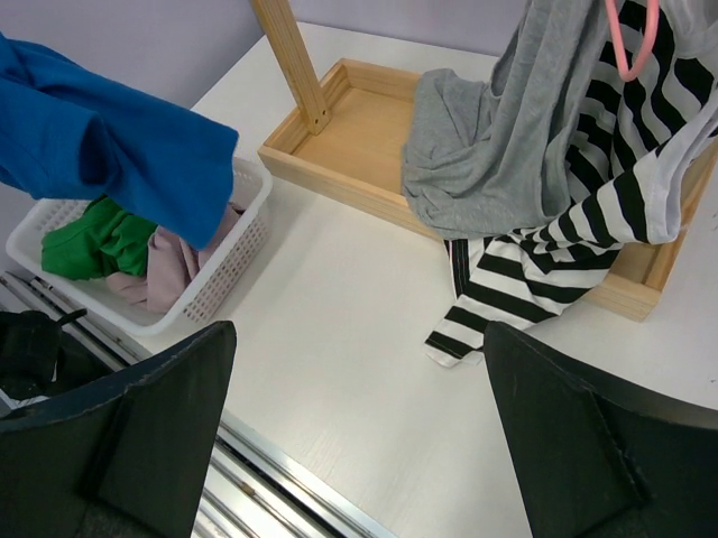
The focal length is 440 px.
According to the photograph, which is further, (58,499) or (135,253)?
(135,253)

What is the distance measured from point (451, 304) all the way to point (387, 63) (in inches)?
19.79

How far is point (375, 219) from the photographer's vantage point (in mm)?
633

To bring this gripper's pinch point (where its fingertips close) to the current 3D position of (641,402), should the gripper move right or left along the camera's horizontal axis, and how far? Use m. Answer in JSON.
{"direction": "right", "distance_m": 0.052}

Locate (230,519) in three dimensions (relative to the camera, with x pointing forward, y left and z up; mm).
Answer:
(475, 145, -268)

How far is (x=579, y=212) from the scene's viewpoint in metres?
0.341

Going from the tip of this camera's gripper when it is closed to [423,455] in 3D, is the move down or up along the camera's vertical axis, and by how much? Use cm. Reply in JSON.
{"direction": "down", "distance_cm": 17.4}

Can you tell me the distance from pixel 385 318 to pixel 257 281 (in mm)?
197

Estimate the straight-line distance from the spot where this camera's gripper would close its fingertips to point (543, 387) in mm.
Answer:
65

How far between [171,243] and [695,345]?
0.614 m

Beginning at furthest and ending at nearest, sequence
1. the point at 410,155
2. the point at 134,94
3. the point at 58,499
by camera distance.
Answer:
the point at 410,155 → the point at 134,94 → the point at 58,499

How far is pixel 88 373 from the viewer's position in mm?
576

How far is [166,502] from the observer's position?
9.8 centimetres

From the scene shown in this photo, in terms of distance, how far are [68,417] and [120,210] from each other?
1.970 ft

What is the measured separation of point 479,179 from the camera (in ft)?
1.762

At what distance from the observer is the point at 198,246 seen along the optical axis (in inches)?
20.66

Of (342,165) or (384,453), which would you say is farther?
(342,165)

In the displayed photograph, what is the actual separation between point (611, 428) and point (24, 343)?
23.40 inches

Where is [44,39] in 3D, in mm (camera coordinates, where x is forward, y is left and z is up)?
(665, 488, 358)

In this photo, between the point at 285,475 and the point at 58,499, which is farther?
the point at 285,475

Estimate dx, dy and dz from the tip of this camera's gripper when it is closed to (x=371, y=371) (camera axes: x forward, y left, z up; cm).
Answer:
(37.5, -1.2, -9.7)

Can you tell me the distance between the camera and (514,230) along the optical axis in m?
0.483

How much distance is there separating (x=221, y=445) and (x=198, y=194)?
29.8 centimetres

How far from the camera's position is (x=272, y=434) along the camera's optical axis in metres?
0.513

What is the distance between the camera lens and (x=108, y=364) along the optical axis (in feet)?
1.999

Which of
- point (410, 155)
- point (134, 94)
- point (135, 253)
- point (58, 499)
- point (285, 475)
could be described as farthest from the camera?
point (410, 155)

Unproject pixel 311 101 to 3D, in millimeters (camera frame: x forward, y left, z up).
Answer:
(696, 83, 274)
